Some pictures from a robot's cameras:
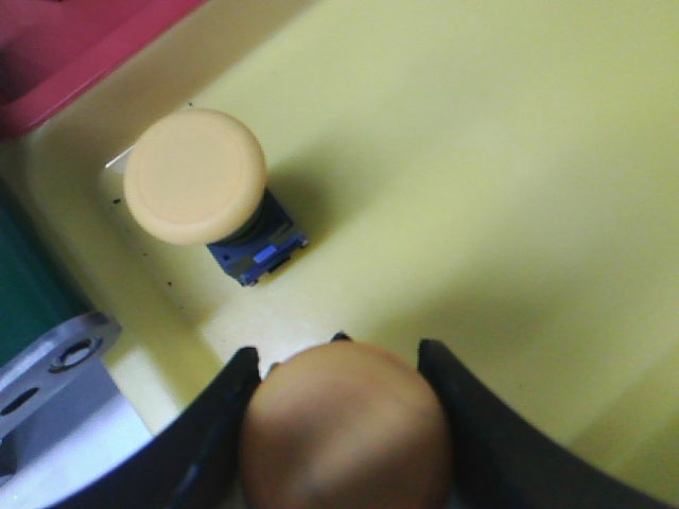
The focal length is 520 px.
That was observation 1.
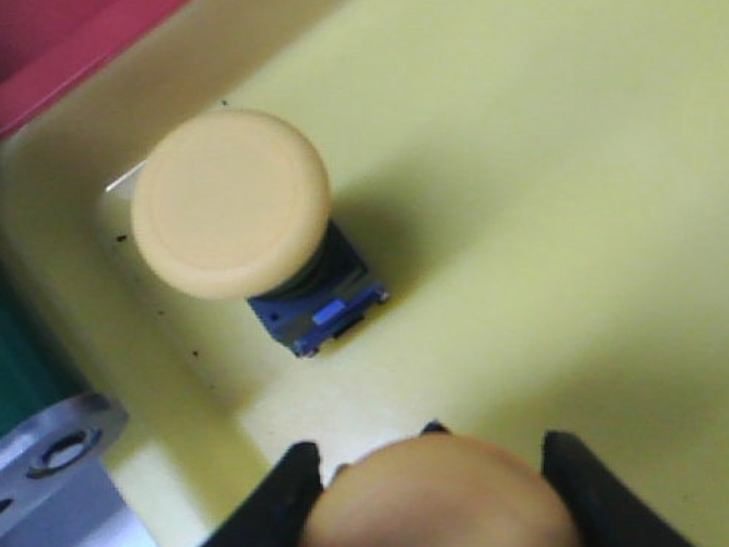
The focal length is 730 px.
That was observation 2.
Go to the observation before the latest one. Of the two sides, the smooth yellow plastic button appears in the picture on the left.
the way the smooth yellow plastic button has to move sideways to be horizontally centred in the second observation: right.
